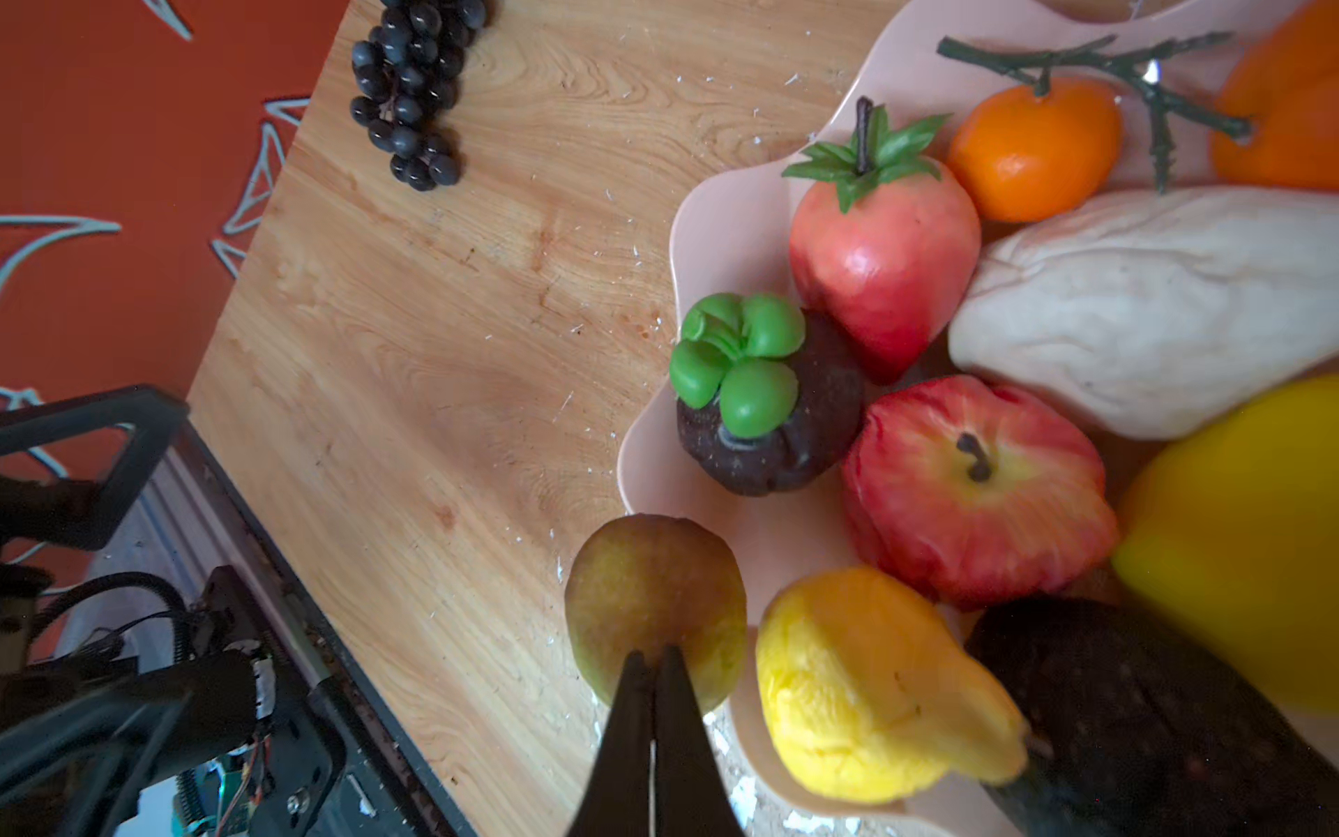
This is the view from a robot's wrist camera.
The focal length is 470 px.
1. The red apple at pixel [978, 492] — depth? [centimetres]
12.5
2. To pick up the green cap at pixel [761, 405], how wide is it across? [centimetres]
3.5
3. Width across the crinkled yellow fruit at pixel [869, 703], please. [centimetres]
5.4
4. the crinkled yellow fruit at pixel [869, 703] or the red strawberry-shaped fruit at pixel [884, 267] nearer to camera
crinkled yellow fruit
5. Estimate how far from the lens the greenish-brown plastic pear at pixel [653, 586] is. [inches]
4.4
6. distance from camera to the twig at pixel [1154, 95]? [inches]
4.9
